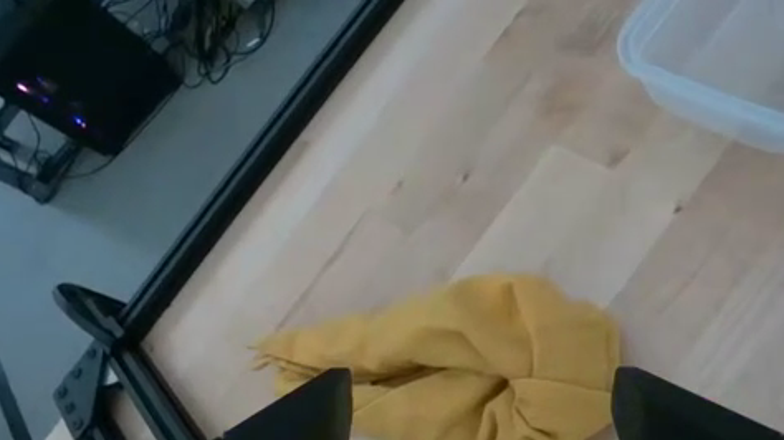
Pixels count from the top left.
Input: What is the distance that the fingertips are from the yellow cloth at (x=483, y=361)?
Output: Roughly 15.0 cm.
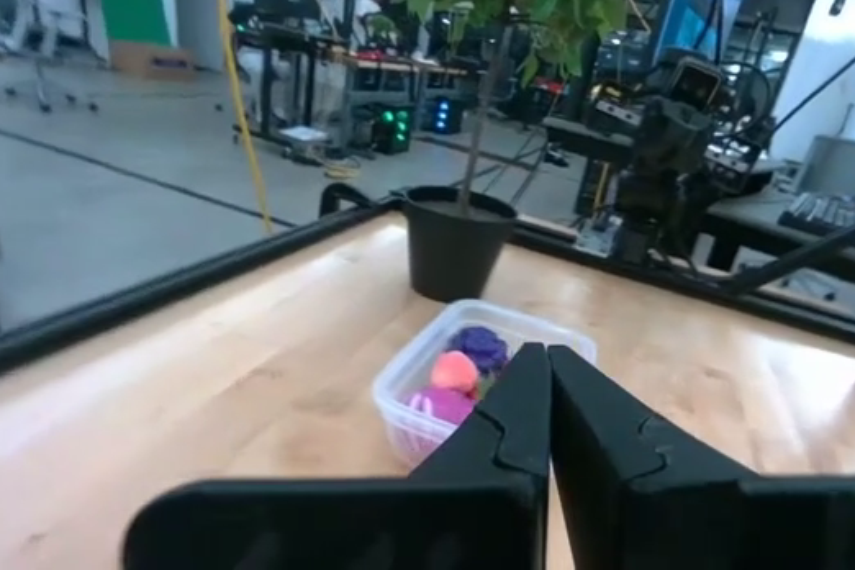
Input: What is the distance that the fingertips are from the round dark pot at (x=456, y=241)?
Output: Roughly 42.4 cm.
